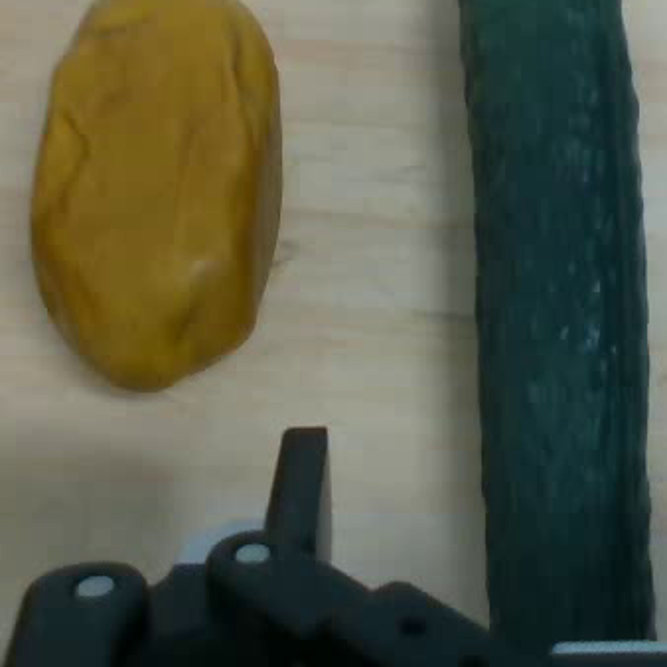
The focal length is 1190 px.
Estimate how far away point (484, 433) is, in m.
0.258
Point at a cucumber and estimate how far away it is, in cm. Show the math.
Position in the image: (549, 97)
Endpoints: (478, 251), (643, 243)
Apparent span = √((643 - 478)² + (251 - 243)²) = 165 px
Actual span ≈ 3.6 cm
Distance from the camera = focal length × actual span / apparent span = 1190 × 3.6 / 165 = 26.0 cm
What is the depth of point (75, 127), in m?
0.249
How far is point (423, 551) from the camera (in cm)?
27.2
